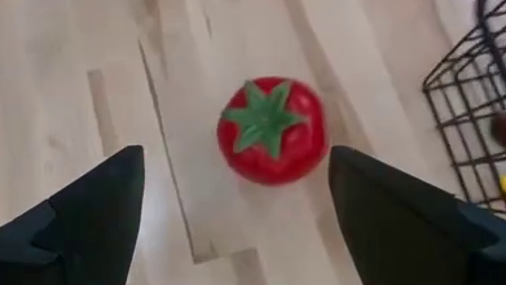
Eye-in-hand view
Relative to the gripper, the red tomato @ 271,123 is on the right.
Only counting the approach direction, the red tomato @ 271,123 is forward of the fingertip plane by 0.13m.
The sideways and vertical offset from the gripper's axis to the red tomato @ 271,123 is 0.03m to the right and 0.04m down.
